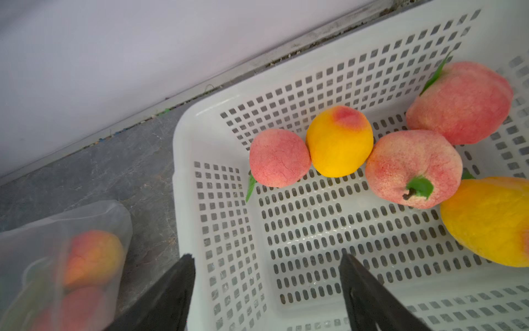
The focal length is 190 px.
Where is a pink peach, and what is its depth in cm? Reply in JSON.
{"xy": [280, 158], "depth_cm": 19.1}
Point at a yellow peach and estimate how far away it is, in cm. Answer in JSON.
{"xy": [339, 141], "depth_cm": 18.1}
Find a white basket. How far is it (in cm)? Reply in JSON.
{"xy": [185, 160], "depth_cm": 18.4}
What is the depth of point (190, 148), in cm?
19.0
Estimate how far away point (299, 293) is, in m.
0.222
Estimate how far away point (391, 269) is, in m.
0.203
